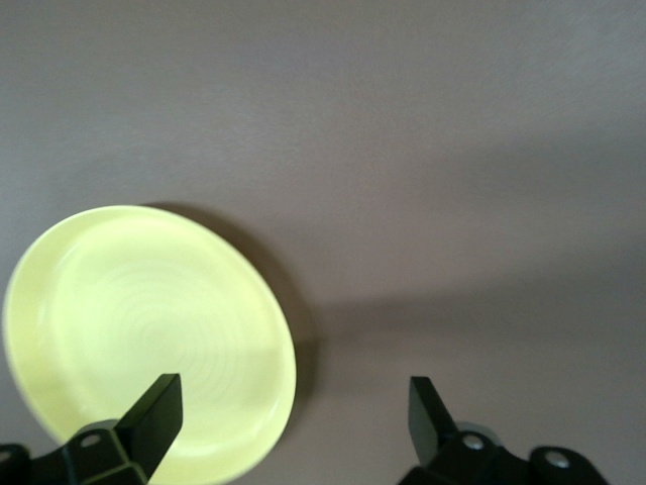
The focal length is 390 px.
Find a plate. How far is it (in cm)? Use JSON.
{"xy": [152, 338], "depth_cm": 24.4}
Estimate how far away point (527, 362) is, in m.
0.219
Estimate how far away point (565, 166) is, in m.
0.193
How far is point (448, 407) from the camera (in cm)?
23.2
